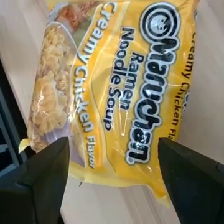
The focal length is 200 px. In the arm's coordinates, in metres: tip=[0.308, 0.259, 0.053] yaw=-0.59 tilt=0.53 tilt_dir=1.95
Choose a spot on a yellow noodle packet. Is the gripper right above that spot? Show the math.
Yellow noodle packet: at (113, 93)
Where the gripper would land: (128, 140)
Gap right in the picture ≈ -0.012 m
Gap up in the picture ≈ 0.029 m
Picture right, in the arm's axes = (cos(yaw), sin(yaw)) = (cos(-0.59), sin(-0.59)) = (0.831, -0.556)
Picture up, in the arm's axes = (-sin(yaw), cos(yaw)) = (0.556, 0.831)
Move = gap right × picture right + gap up × picture up = -0.012 × (0.831, -0.556) + 0.029 × (0.556, 0.831) = (0.006, 0.031) m
Goal = tip + move = (0.308, 0.259) + (0.006, 0.031) = (0.314, 0.290) m
Length of the move = √(0.006² + 0.031²) = 0.032 m
Lined up (within 0.02 m)? 0.032 ≥ 0.02, so no
